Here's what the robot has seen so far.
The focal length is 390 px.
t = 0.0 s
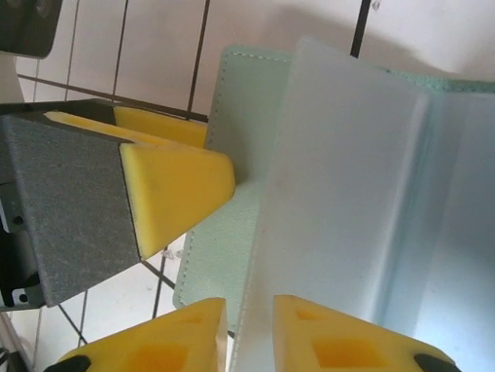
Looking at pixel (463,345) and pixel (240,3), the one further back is pixel (240,3).
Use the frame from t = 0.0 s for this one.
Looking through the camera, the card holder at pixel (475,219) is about 116 mm away.
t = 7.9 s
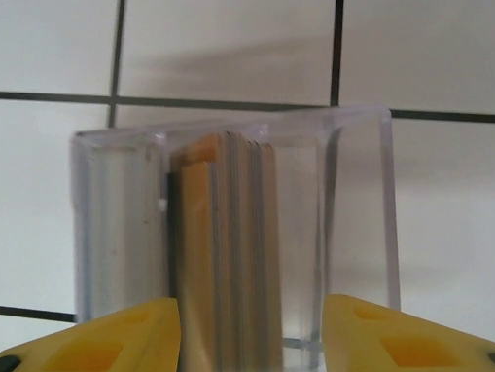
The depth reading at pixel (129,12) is 174 mm.
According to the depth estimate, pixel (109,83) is 174 mm from the camera.
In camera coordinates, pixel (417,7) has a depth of 164 mm.
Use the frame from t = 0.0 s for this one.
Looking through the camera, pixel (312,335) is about 71 mm away.
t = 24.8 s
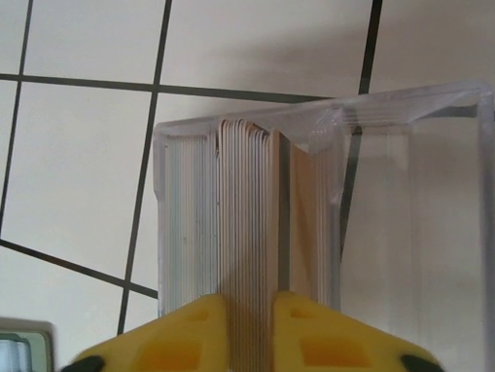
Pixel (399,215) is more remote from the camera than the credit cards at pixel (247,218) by 53 mm.
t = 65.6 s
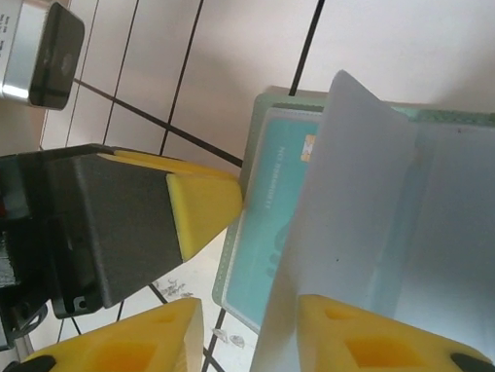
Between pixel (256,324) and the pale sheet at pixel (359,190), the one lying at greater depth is pixel (256,324).
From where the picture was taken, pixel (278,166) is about 164 mm away.
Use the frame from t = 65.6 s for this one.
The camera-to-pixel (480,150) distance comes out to 116 mm.
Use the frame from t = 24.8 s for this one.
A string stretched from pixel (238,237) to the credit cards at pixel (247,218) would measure 5 mm.
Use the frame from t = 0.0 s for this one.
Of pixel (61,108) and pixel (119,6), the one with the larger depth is pixel (119,6).
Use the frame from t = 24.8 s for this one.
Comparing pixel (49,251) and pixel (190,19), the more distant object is pixel (49,251).
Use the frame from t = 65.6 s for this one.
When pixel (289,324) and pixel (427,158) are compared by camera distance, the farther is pixel (427,158).
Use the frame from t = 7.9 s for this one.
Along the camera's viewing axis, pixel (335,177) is 165 mm out.
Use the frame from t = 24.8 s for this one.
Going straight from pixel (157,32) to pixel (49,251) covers 135 mm.
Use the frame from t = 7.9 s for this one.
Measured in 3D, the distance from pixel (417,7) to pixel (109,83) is 141 mm.
